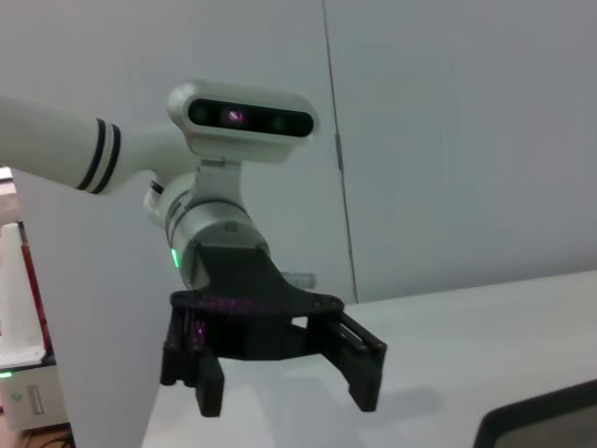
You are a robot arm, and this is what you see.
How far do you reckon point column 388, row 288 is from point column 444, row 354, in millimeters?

178 millimeters

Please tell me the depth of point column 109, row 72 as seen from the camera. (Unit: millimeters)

749 millimeters

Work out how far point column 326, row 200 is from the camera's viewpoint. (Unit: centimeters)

79.6 centimeters

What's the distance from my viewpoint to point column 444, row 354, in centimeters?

66.0 centimeters

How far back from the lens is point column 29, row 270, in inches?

78.9 inches

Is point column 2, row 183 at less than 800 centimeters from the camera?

yes

